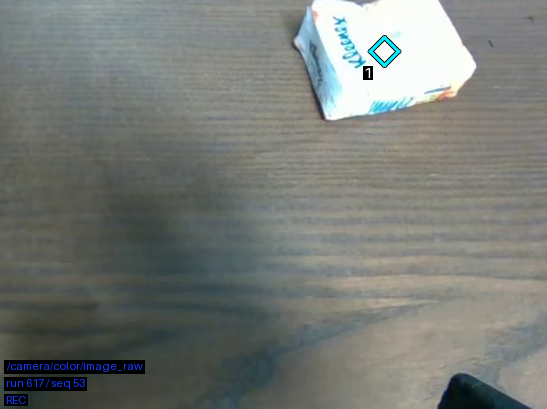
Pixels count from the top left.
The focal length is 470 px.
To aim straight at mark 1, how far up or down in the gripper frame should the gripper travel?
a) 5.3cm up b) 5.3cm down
a)
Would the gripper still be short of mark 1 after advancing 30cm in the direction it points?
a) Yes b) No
b)
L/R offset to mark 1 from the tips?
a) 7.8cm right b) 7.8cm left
a)
